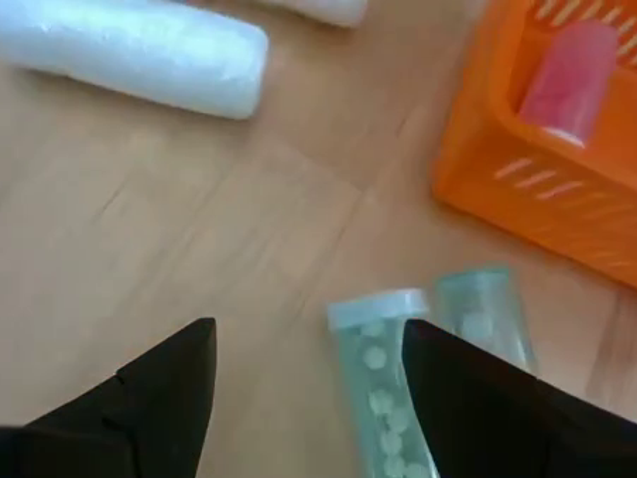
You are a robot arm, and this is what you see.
Q1. For the fingers to point straight at the orange basket at x=622, y=210, how much horizontal and vertical travel is needed in centimeters? Format: JSON Count right and down as positive.
A1. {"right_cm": 9.4, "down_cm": -2.4}

Q2. What's the forward offset of the orange basket at x=622, y=210 from the fingertips along the tool axis in centimeters? Format: JSON
A2. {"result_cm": 3.3}

